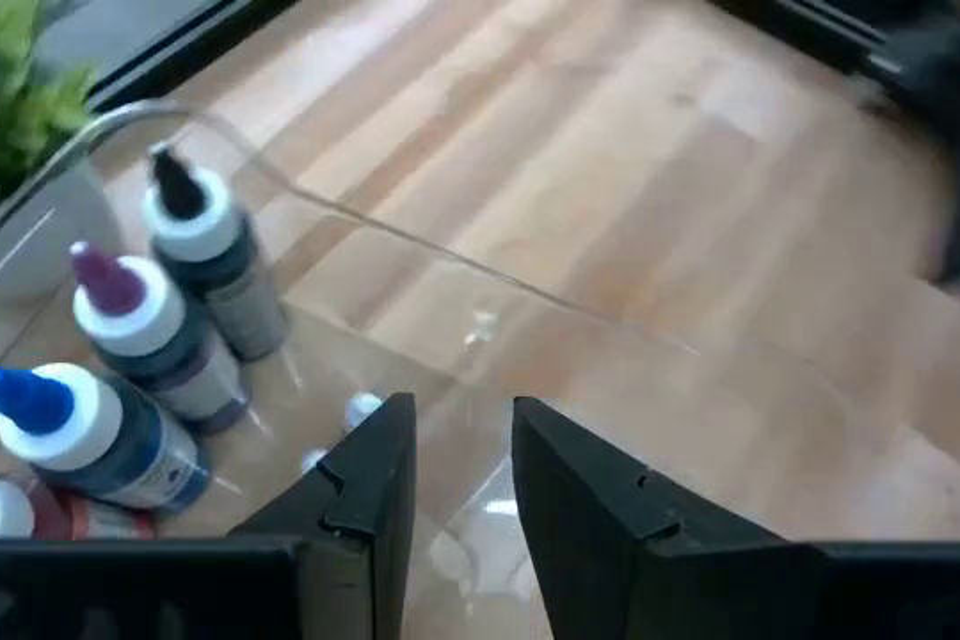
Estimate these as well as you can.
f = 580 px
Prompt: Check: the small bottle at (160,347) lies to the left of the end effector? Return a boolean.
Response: true

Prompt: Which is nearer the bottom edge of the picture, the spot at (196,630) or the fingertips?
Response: the spot at (196,630)

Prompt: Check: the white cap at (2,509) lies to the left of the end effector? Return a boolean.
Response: true

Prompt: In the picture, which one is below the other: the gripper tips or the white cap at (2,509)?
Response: the white cap at (2,509)

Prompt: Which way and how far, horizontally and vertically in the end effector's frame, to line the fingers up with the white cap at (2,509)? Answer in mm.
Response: left 115 mm / down 37 mm

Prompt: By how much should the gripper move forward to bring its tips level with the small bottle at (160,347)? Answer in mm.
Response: approximately 67 mm

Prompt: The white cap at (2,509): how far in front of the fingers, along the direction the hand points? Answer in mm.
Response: approximately 22 mm

